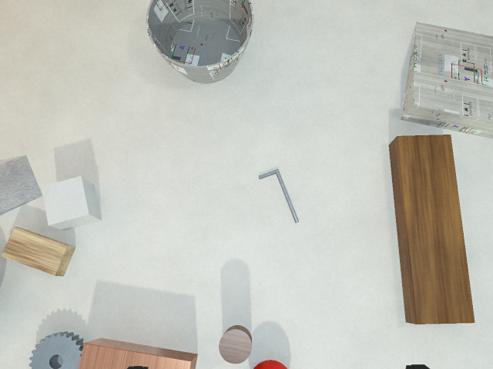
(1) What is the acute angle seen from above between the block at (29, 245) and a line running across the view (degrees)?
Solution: roughly 19°
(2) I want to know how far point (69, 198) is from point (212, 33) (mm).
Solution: roughly 230 mm
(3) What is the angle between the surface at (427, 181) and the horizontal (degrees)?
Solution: roughly 0°
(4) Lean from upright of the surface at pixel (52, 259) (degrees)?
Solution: roughly 90°
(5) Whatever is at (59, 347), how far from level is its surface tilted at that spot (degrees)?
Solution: roughly 0°
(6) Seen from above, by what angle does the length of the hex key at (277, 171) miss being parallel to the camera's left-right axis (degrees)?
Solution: roughly 70°
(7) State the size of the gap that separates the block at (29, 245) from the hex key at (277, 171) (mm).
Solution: roughly 195 mm
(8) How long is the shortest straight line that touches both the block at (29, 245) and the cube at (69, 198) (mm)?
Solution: roughly 12 mm
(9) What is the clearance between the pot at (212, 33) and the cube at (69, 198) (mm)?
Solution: roughly 137 mm
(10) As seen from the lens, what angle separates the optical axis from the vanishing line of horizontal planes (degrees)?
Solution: roughly 77°
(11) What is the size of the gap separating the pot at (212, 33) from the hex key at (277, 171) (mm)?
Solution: roughly 109 mm
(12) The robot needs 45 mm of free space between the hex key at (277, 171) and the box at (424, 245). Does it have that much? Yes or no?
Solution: yes
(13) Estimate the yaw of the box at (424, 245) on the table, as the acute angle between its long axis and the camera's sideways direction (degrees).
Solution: roughly 89°
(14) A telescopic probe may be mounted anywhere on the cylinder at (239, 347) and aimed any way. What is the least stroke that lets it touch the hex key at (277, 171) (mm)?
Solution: roughly 112 mm
